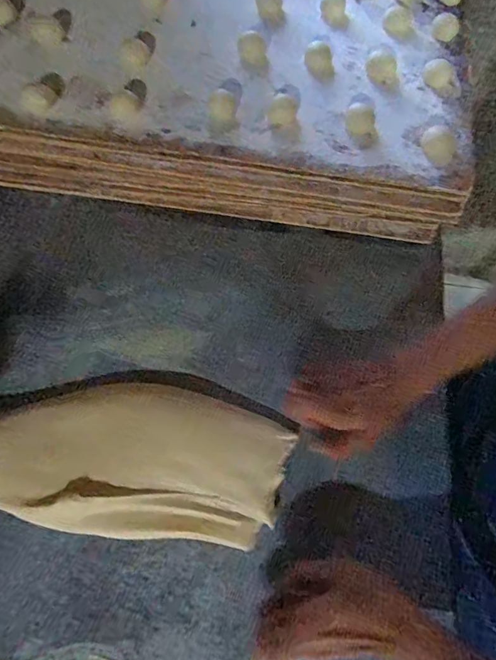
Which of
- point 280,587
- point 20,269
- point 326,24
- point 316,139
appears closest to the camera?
point 280,587

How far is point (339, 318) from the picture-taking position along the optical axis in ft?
1.66

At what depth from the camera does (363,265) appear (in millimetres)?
525

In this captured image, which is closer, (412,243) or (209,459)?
(209,459)

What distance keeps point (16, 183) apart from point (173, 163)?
0.23m

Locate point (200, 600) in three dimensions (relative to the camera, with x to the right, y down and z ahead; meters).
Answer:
(-0.040, 0.245, 0.431)

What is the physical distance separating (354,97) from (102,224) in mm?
354

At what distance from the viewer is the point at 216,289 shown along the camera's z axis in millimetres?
524

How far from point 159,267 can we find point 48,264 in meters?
0.14

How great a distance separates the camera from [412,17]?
0.48m

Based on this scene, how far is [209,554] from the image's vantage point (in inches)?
17.35

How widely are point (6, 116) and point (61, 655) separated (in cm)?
52.6

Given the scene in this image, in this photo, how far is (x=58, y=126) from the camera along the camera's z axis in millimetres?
461

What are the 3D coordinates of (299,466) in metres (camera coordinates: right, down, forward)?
(0.057, 0.135, 0.449)

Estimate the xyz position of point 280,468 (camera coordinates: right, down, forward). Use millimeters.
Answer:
(37, 136, 447)

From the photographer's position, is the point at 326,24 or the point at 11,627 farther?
the point at 326,24

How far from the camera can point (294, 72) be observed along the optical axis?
0.47 m

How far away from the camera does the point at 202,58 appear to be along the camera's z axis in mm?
475

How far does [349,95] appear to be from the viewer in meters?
0.45

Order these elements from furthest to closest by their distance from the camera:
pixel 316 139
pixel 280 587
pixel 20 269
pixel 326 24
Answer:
pixel 20 269
pixel 326 24
pixel 316 139
pixel 280 587

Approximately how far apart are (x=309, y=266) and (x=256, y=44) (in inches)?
10.89

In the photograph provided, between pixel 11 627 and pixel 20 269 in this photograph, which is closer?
pixel 11 627

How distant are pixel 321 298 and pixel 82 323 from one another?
289 millimetres
